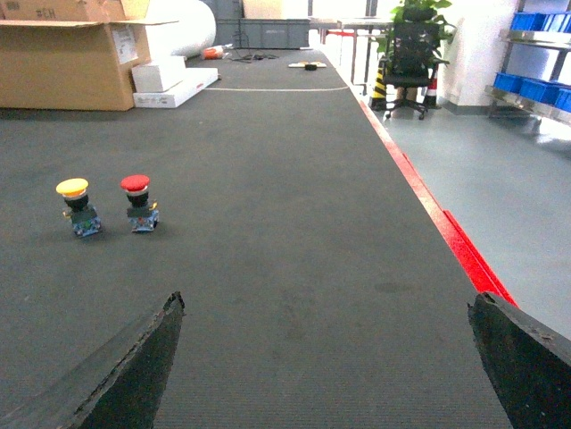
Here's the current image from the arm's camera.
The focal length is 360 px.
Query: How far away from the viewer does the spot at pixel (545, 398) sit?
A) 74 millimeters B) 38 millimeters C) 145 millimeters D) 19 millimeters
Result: A)
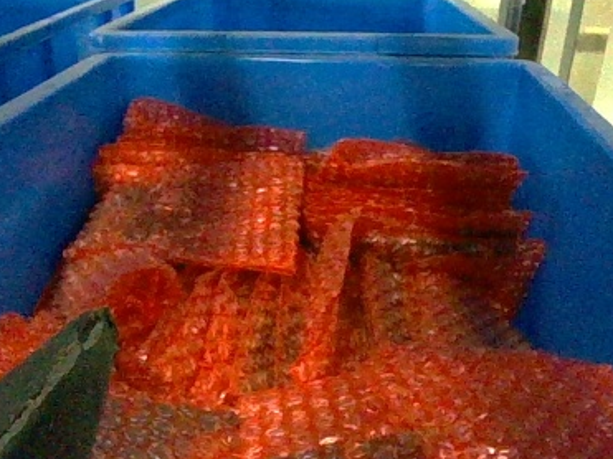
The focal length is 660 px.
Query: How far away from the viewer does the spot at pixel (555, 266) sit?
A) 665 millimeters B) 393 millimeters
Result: B)
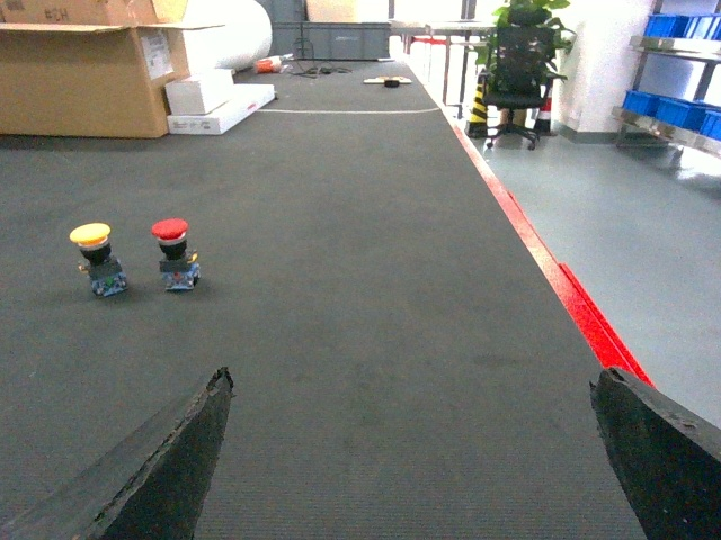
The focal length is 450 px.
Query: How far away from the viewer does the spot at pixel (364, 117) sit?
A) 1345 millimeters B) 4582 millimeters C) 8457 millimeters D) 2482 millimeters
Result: A)
